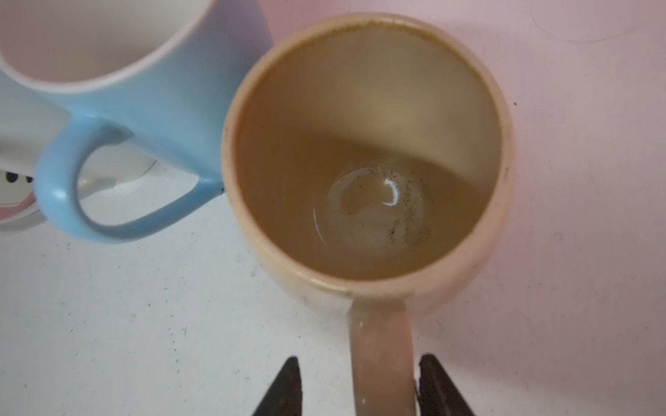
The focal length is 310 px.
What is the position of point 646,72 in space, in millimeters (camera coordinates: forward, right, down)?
(163, 184, -74)

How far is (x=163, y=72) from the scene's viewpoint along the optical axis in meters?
0.095

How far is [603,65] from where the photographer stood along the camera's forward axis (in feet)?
0.555

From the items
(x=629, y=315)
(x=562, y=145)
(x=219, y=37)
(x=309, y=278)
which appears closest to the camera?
(x=309, y=278)

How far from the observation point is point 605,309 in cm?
13.8

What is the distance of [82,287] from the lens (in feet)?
0.643

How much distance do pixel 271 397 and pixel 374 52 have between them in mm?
102

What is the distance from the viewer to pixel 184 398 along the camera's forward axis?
0.167m

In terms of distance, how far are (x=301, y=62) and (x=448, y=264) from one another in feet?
0.252

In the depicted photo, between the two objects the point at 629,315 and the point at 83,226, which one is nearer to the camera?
the point at 83,226

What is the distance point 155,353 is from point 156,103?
134 mm

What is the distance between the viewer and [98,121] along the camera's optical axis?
0.107 m

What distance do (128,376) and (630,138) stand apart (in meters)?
0.298

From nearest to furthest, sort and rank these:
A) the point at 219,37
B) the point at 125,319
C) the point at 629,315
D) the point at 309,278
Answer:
the point at 309,278 < the point at 219,37 < the point at 629,315 < the point at 125,319

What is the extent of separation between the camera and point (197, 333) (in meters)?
0.175

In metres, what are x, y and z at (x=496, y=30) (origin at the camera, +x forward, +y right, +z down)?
(0.189, 0.107, -0.108)

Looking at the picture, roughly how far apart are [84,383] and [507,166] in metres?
0.228

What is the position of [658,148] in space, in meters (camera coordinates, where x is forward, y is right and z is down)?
(0.152, 0.177, -0.030)

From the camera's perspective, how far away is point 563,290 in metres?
0.144

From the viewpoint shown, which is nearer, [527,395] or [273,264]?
[273,264]

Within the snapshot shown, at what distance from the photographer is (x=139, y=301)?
187 mm

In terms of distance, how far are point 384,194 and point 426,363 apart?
88mm

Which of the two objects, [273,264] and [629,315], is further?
[629,315]
